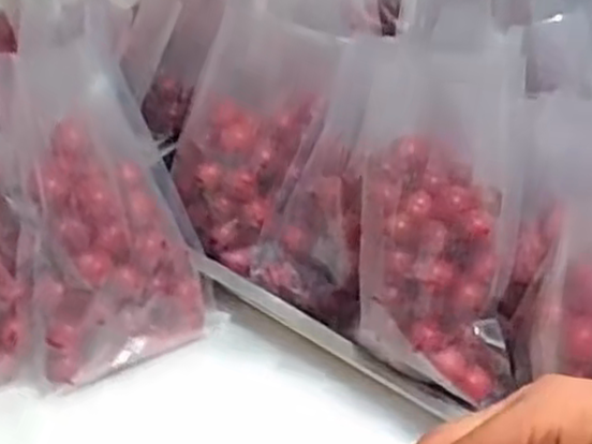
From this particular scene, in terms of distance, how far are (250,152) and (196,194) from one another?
5.6 cm

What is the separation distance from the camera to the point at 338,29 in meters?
0.733

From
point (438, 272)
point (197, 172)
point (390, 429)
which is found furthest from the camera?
point (197, 172)

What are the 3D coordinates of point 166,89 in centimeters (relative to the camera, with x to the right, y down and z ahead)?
(-10.7, -11.1, 68.7)

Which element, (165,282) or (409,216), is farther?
(165,282)

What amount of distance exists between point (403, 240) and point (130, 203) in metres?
0.180

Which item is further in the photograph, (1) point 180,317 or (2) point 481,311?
(1) point 180,317

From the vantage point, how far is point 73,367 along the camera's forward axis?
0.534 meters

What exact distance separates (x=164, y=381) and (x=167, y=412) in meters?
0.021

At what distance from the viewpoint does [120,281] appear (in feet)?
1.673

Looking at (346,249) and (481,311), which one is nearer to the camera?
(481,311)

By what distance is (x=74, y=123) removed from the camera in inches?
21.56

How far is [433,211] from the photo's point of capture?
461 mm

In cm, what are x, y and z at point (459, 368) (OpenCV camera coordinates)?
(9.9, 8.8, 48.2)

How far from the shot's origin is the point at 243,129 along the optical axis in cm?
57.2

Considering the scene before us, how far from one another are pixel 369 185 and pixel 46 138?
22.1 cm

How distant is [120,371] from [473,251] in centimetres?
25.2

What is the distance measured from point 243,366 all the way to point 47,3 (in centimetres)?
27.5

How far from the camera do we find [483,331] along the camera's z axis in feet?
1.582

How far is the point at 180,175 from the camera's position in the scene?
23.37 inches

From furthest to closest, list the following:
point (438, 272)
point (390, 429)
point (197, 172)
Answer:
point (197, 172), point (390, 429), point (438, 272)

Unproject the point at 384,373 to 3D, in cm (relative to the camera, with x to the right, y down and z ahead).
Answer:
(5.7, 9.7, 51.1)

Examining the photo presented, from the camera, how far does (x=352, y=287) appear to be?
536 millimetres
